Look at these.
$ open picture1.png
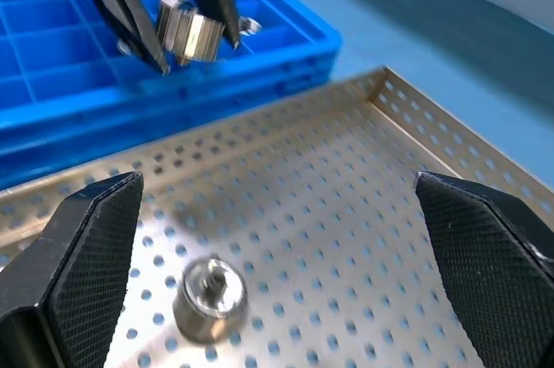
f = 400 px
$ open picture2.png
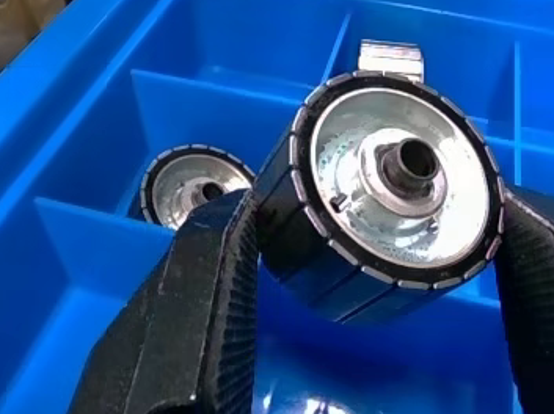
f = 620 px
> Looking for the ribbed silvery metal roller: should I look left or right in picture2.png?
Right.
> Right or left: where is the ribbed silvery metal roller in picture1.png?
Left.
